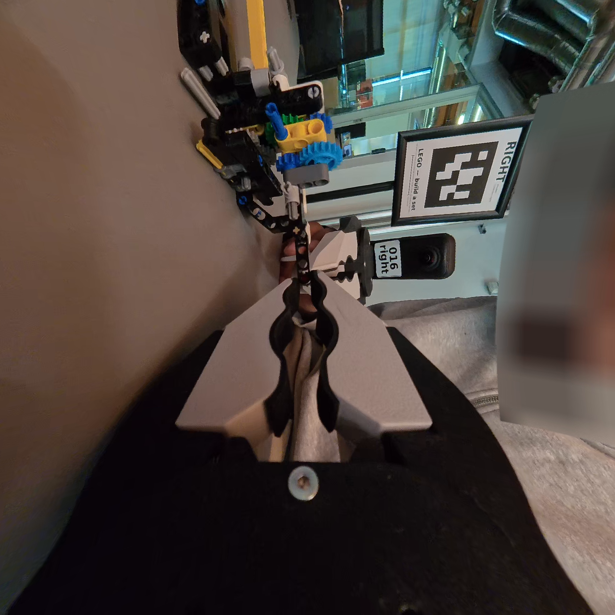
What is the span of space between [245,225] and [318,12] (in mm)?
2348

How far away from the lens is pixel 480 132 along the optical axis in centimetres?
62.7

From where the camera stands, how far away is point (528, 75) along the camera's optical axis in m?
2.797

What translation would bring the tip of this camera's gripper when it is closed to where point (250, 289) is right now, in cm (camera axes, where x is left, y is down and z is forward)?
(3.6, 0.3, 0.9)

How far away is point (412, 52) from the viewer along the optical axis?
4.851 m

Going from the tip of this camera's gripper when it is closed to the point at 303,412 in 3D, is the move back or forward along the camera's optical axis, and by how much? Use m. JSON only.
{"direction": "forward", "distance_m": 0.086}

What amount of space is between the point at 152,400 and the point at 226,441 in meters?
0.025

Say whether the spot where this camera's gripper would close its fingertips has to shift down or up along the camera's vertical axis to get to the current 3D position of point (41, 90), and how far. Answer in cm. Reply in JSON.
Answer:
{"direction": "up", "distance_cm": 3.4}

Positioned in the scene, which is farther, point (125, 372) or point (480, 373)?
point (480, 373)

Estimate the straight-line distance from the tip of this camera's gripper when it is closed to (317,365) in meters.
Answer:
0.150

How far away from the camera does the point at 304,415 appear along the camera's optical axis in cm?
23.6

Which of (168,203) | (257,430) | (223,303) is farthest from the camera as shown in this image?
(223,303)

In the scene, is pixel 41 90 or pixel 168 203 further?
pixel 168 203

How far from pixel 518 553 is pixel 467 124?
833mm

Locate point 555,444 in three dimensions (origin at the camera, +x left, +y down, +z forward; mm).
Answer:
(-205, 113, 214)

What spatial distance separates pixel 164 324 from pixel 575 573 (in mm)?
303

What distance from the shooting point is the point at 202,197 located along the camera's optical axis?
117mm

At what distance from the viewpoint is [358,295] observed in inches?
9.87

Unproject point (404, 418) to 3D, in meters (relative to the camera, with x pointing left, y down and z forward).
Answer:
(-0.025, 0.029, 0.066)

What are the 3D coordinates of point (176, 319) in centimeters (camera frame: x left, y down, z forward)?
(4.8, 0.4, 9.4)

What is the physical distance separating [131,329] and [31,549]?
0.156 feet

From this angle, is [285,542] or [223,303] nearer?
[285,542]

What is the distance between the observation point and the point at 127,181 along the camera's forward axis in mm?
78

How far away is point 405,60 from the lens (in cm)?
490.7

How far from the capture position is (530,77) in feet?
9.068

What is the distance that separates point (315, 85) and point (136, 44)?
0.066 metres

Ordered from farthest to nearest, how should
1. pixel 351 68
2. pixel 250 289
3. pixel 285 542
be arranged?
1. pixel 351 68
2. pixel 250 289
3. pixel 285 542
